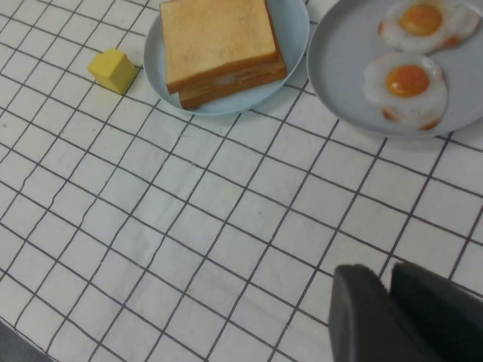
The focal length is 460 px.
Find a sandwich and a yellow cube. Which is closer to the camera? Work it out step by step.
Sandwich: at (224, 59), depth ≈ 46.1 cm
Yellow cube: at (112, 68), depth ≈ 51.5 cm
Depths: 46.1 < 51.5
Answer: sandwich
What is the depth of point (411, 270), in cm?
10.2
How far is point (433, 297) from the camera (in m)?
0.093
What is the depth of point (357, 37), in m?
0.471
